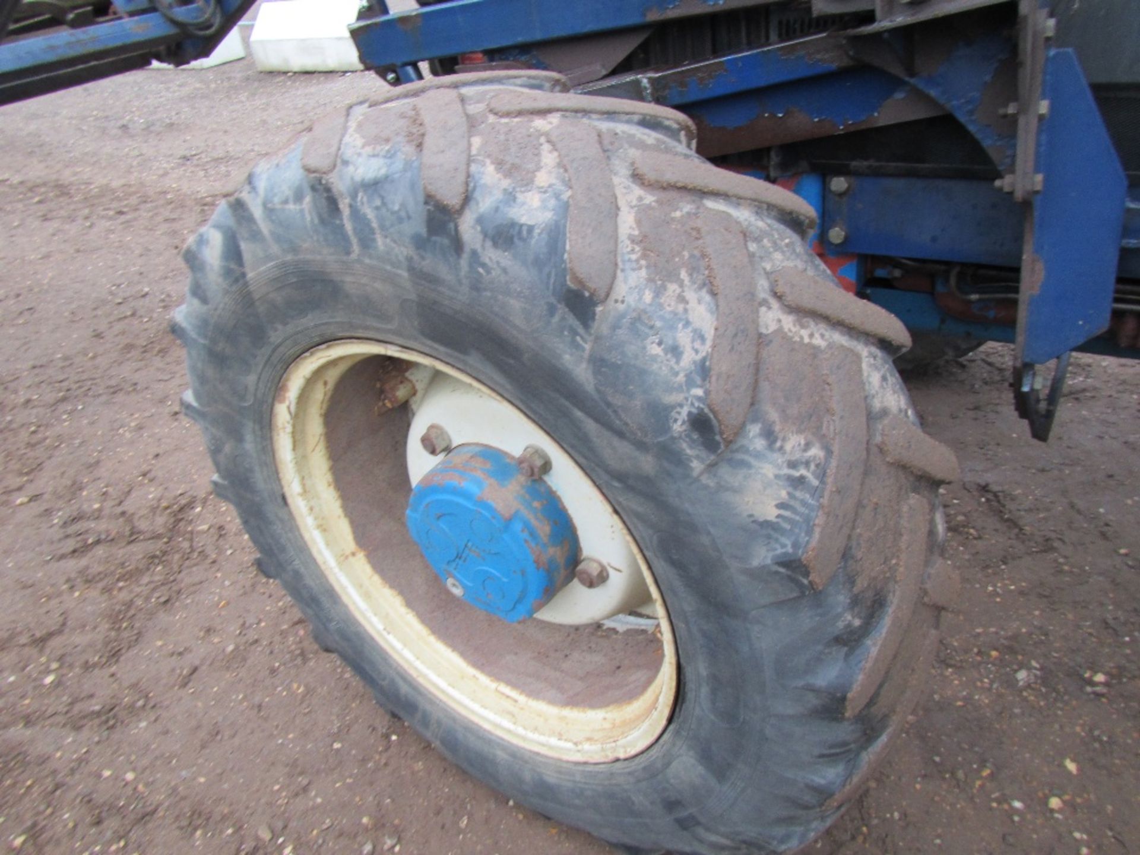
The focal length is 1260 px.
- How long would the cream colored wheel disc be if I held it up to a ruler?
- Approximately 0.67 m
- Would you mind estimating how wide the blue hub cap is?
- Approximately 0.21 m
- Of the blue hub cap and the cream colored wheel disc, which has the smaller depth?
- The blue hub cap
